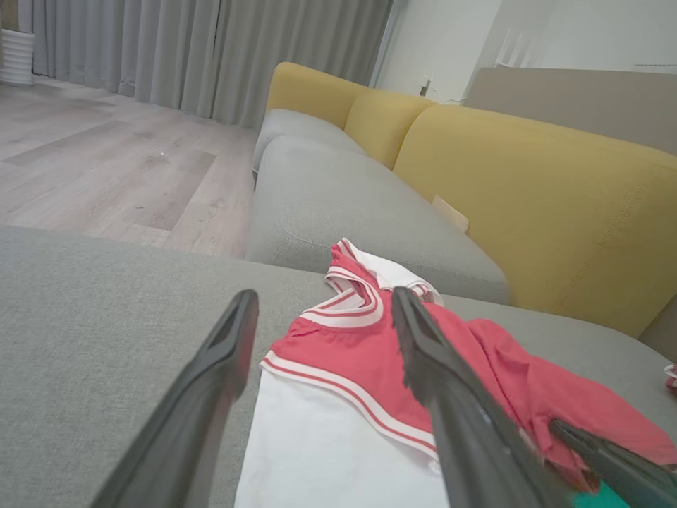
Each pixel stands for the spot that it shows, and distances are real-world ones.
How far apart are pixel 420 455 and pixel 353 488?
58 millimetres

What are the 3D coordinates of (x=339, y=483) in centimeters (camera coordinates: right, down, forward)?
(0.1, 13.7, 19.7)

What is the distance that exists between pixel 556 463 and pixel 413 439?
0.10 m

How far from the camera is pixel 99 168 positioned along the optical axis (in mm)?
1467

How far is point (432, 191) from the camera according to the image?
4.236 feet

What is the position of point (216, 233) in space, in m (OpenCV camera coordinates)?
(-0.454, -0.077, 1.259)

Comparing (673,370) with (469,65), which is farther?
(469,65)

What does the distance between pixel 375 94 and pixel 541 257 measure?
1787 mm

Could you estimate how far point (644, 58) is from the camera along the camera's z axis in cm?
124.5

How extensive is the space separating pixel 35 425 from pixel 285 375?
15.4 cm

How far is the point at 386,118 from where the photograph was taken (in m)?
1.84

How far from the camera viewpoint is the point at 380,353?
0.30 meters

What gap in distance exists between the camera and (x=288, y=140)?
1428mm

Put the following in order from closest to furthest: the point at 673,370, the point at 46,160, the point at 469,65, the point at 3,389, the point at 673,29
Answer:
the point at 3,389 → the point at 673,370 → the point at 673,29 → the point at 46,160 → the point at 469,65

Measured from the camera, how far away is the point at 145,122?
8.057 feet

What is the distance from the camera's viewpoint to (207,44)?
3.11 m

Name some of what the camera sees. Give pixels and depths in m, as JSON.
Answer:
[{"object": "yellow backrest", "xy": [548, 191], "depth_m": 0.808}]

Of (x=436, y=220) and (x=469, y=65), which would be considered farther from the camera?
(x=469, y=65)
